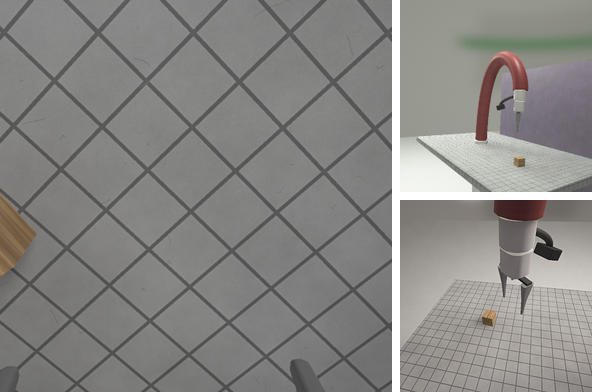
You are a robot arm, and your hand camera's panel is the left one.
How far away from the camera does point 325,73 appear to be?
225 mm

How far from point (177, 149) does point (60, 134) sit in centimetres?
5.4

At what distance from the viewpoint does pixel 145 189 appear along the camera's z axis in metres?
0.241

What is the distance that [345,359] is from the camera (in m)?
0.273

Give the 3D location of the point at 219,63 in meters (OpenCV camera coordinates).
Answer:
(0.010, -0.057, 0.223)

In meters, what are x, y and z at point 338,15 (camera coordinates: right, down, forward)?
(0.059, -0.075, 0.217)

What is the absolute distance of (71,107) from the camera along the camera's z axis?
0.748ft

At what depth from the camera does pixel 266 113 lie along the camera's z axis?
0.230 m

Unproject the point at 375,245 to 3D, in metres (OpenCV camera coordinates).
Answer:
(0.086, 0.024, 0.252)

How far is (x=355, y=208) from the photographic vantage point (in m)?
0.245

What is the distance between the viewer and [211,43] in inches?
8.65

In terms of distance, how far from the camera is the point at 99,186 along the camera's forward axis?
241 mm

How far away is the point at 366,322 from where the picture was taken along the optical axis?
0.874 feet
